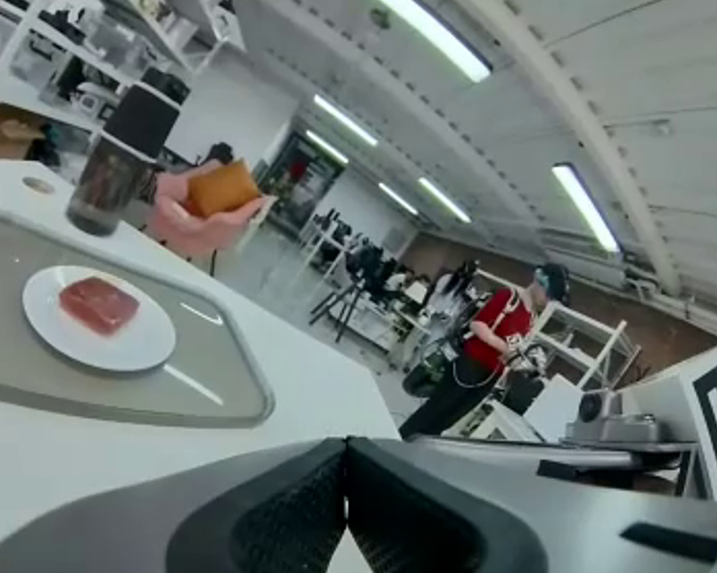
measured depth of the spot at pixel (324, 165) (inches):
188.2
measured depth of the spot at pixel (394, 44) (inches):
111.5
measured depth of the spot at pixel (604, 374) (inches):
114.0
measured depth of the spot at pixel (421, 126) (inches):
162.0
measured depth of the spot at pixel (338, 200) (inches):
194.1
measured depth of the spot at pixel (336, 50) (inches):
127.2
